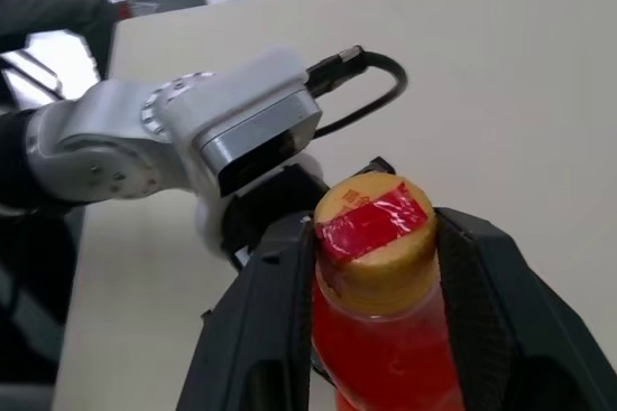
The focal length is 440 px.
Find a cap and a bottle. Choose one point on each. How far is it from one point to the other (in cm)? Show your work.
Cap: at (376, 218), depth ≈ 9.9 cm
Bottle: at (381, 345), depth ≈ 10.6 cm
Offset in the image plane ≈ 3.1 cm
Depth offset = 10.6 - 9.9 = 0.7 cm
Straight-line distance = sqrt(offset in the image plane^2 + depth offset^2) = sqrt(3.1^2 + 0.7^2) = 3.2 cm
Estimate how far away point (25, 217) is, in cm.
27.5
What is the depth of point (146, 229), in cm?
36.4
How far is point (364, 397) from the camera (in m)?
0.111
